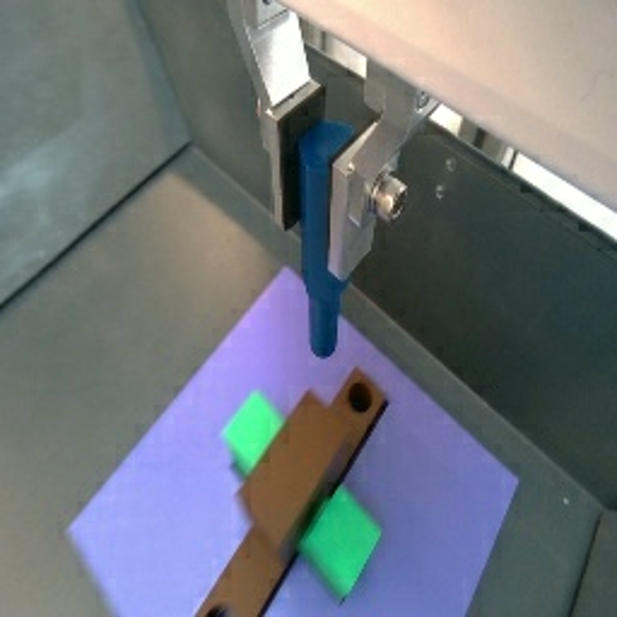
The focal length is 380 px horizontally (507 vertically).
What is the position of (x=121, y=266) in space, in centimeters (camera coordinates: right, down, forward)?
(-20.3, -3.6, 42.3)

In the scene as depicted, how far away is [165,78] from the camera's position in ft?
1.59

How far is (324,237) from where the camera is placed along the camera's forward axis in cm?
14.3

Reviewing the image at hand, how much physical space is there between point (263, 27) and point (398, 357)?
30.1cm

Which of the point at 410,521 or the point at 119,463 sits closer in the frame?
the point at 410,521

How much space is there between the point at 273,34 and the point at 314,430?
14.8cm

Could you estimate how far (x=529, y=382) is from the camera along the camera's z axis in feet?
1.05

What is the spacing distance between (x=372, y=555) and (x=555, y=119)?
247 millimetres

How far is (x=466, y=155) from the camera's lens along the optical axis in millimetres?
284

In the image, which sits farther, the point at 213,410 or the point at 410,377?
the point at 410,377

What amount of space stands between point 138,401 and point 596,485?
0.41m

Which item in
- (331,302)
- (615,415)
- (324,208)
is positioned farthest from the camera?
(615,415)

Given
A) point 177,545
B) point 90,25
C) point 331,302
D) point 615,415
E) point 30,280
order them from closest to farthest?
1. point 331,302
2. point 177,545
3. point 615,415
4. point 30,280
5. point 90,25

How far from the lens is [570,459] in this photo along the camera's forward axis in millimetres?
322

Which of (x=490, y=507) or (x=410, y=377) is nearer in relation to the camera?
(x=490, y=507)

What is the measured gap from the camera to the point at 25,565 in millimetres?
301

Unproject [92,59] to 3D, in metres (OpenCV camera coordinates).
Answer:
(-0.247, -0.222, 0.441)

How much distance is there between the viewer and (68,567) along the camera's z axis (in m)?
0.30

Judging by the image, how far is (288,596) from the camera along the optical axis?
245 millimetres

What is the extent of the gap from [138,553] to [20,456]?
0.17 m

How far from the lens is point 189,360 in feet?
1.23

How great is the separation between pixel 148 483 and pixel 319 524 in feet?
0.45

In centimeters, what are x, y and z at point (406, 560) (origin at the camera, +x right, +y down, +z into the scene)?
(7.1, 12.8, 25.3)
